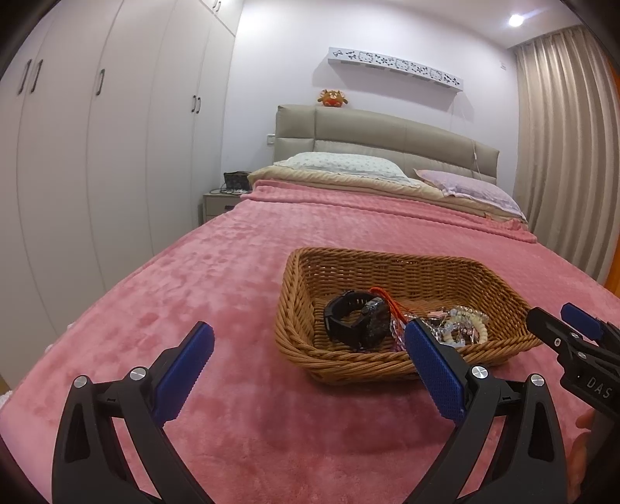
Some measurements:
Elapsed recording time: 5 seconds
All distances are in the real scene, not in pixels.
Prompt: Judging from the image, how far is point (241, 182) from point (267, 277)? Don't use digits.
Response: one hundred sixty-six centimetres

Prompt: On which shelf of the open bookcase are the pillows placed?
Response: The pillows are not on a bookcase; they are at the head of the bed.

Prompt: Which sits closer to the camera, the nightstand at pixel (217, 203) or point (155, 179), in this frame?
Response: point (155, 179)

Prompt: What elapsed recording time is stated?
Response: 5 seconds

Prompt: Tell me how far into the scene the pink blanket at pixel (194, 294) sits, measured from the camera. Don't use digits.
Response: twenty-eight centimetres

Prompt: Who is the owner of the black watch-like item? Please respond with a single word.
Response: Unknown

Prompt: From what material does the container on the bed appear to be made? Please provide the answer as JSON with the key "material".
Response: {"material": "wicker"}

